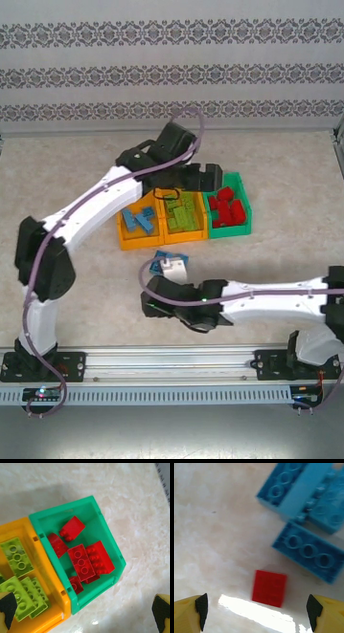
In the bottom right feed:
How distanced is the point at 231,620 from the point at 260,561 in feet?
0.253

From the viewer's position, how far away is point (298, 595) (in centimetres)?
14.7

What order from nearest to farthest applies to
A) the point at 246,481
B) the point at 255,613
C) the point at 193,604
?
the point at 193,604
the point at 255,613
the point at 246,481

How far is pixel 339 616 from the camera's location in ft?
0.206

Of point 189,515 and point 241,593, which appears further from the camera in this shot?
point 189,515

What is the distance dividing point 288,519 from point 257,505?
0.054m

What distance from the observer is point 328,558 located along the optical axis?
124 millimetres

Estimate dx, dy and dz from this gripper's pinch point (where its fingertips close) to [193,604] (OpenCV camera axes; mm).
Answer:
(-35, -5, -18)

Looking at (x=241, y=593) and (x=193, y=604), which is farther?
(x=241, y=593)

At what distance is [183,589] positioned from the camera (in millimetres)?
182

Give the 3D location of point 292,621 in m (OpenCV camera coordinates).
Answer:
(0.035, 0.077, 0.145)

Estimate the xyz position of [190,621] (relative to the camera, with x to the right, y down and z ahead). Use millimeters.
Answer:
(-36, 38, 70)

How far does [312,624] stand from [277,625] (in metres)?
0.071

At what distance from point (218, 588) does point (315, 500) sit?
0.145 meters

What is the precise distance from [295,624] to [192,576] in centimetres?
13.8

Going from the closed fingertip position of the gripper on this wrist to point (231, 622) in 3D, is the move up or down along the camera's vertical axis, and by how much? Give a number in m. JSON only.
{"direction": "down", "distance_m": 0.051}

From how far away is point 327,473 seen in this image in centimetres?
12.3

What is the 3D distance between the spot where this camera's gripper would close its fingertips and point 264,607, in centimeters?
6.8

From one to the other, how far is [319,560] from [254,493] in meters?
0.109

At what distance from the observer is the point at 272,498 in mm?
144

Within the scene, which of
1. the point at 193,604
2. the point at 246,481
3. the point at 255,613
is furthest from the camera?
the point at 246,481

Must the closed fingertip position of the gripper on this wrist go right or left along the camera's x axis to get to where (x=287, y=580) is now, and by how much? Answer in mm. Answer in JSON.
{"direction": "right", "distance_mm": 32}

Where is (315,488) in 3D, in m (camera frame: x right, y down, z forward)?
(0.050, -0.053, 0.125)

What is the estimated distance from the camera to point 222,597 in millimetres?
167

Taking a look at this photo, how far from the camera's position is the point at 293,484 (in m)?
0.130

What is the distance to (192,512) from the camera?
0.193 metres
